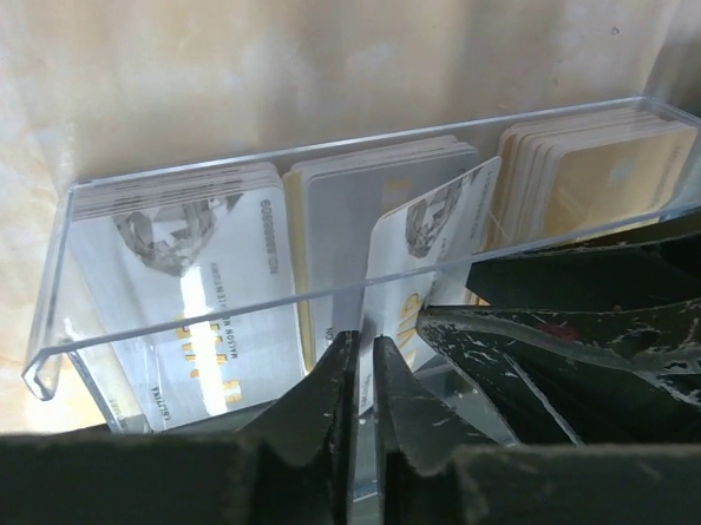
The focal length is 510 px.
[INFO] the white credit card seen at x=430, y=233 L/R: right
